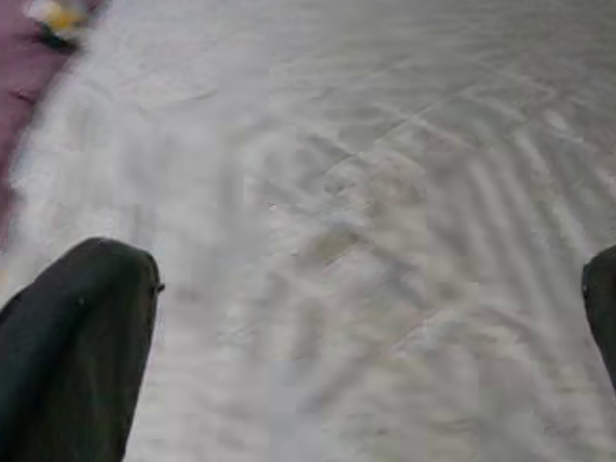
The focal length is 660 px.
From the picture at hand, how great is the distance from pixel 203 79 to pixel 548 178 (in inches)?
15.91

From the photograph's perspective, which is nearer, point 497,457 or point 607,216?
point 497,457

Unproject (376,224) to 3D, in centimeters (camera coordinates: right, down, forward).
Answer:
(6.2, -0.6, 60.3)

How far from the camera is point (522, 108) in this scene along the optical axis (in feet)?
2.52

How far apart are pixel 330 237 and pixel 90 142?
278 mm

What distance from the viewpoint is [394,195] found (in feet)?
2.09

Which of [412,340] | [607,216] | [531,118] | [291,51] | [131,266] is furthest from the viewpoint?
[291,51]

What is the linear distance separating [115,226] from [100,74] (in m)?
0.28

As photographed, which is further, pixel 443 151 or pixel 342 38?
pixel 342 38

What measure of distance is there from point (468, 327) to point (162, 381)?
232 millimetres

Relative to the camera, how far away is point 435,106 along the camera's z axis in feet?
2.49

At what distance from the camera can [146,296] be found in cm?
10.0

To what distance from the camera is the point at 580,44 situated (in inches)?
35.63

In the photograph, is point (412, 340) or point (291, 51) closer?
point (412, 340)

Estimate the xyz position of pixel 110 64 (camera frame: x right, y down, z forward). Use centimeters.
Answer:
(-23.7, -20.1, 80.7)

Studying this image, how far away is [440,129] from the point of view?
0.72 meters

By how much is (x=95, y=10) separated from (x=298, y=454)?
712 mm

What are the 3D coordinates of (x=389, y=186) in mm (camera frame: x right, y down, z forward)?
(79, -43, 645)

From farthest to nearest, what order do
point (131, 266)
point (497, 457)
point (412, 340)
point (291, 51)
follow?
point (291, 51) → point (412, 340) → point (497, 457) → point (131, 266)

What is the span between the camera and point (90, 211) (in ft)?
1.98

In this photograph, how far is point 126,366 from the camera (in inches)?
3.61

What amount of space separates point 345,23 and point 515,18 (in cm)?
25.2

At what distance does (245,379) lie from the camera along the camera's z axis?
0.47 metres
